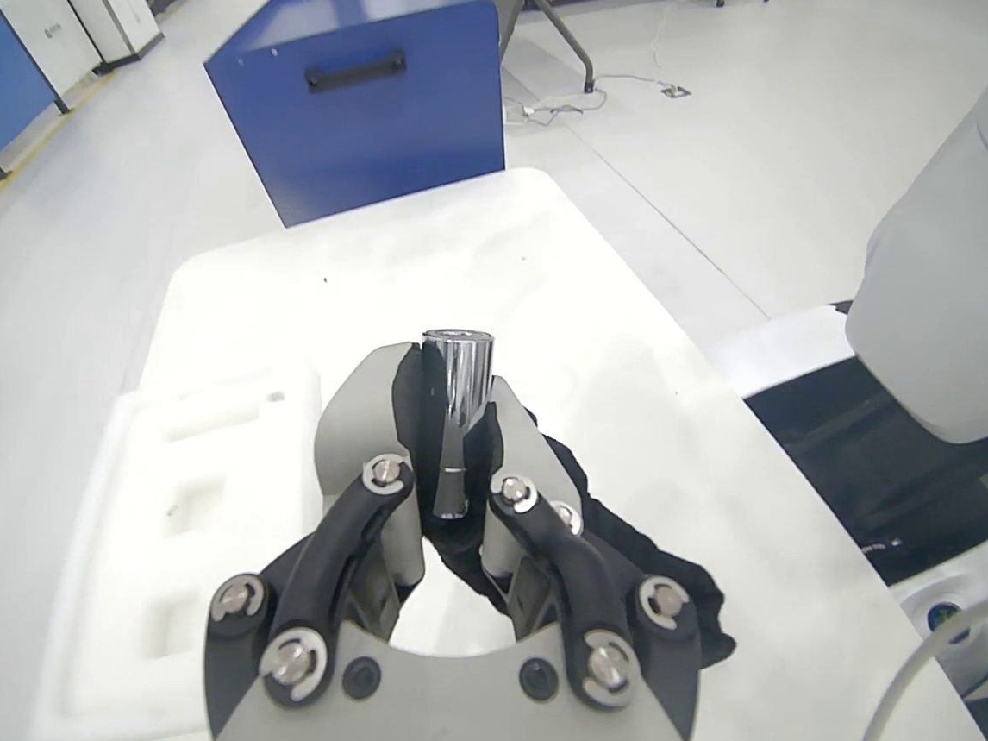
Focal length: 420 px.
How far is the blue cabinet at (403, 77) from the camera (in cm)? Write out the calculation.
Actual size ≈ 40.1 cm
Edge pixels: (232, 123), (498, 52)
Apparent size = √((498 − 232)² + (123 − 52)²) = 275 px
Depth = focal length × actual size / apparent size = 420 × 40.1 / 275 = 61.2 cm
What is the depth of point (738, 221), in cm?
145.1
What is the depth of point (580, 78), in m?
2.35
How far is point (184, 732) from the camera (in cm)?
23.8
